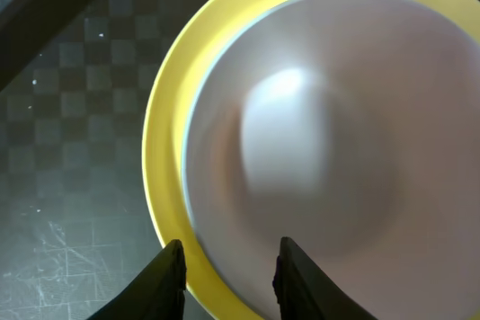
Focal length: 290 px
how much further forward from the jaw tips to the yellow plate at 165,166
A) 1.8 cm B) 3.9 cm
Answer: B
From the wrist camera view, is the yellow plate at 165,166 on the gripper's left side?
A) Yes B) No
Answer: A
